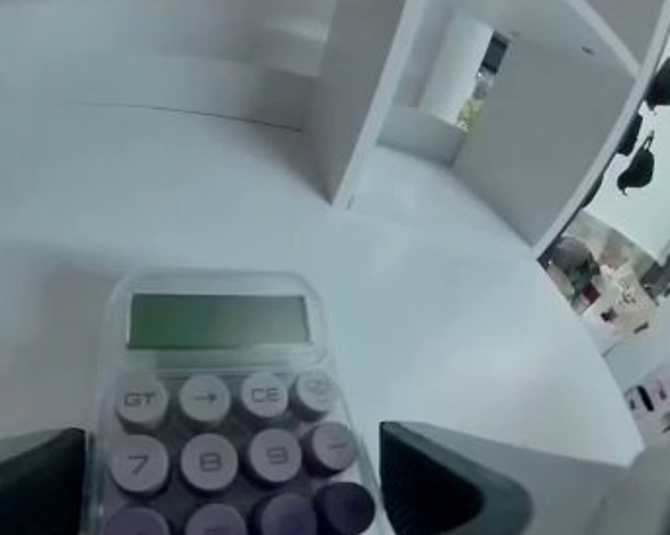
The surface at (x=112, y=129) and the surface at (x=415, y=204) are 0.40 m apart.
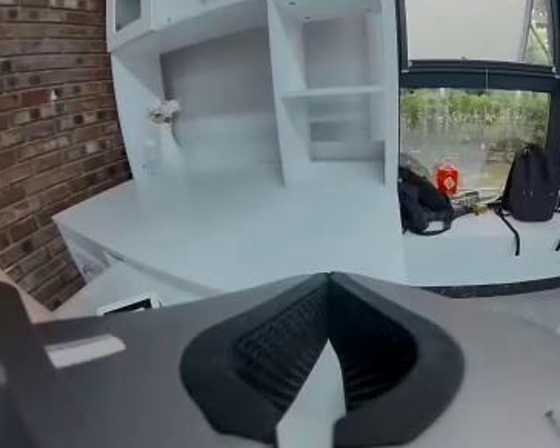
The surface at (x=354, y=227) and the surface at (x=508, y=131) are 1.21 m apart.
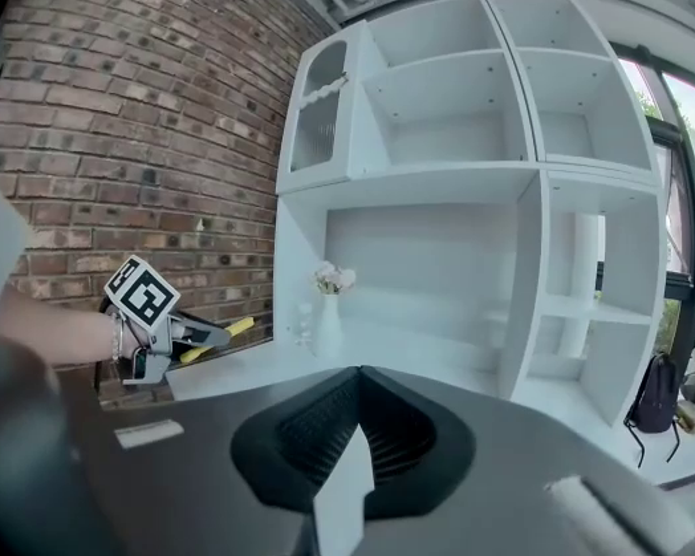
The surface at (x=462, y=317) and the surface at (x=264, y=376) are 0.63 m apart.
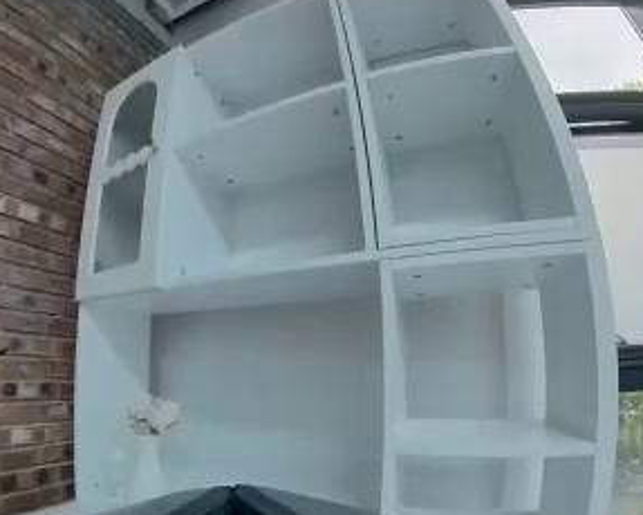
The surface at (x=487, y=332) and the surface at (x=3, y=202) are 1.17 m apart.
